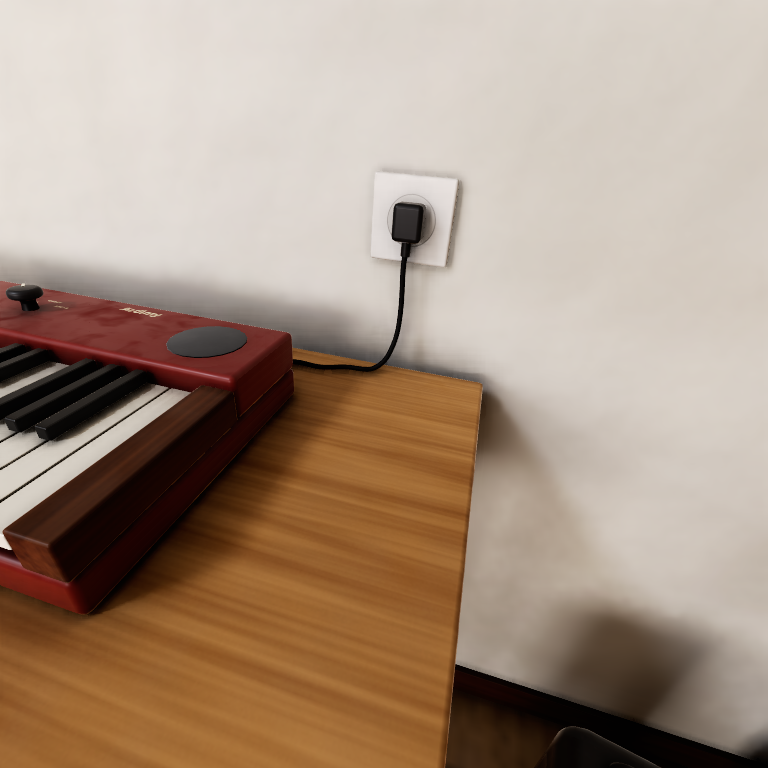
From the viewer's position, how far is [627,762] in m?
0.412

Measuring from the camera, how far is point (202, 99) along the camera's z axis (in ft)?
1.345

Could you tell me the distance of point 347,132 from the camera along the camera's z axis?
15.35 inches

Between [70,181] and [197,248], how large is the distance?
18.0 centimetres

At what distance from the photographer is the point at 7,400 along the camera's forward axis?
0.259m

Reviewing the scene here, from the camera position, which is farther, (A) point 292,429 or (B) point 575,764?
(B) point 575,764

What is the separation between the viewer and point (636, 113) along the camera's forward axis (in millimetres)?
328

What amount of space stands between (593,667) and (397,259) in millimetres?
744

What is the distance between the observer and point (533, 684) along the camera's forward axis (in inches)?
29.15

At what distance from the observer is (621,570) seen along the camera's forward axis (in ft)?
1.833

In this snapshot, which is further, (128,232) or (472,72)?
(128,232)

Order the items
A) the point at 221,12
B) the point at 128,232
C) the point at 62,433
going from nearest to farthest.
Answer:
the point at 62,433
the point at 221,12
the point at 128,232

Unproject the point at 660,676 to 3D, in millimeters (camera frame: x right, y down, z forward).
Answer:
(446, 472, 641)

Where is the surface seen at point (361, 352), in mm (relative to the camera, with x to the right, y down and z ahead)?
(-28, -40, 502)

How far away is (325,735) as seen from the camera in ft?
0.559

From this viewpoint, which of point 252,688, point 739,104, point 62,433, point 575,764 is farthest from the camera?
point 575,764

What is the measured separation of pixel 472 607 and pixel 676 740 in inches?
17.02

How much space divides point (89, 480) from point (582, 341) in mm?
437

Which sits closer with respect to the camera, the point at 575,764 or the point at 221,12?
the point at 221,12

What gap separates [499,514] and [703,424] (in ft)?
0.881

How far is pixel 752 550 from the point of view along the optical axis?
49.1 centimetres

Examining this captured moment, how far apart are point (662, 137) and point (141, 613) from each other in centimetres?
50.1

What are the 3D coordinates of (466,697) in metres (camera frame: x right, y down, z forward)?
(0.163, 0.621, 0.787)
